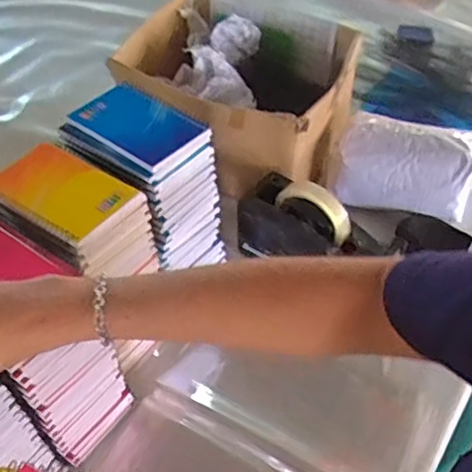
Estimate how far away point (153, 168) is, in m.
0.618
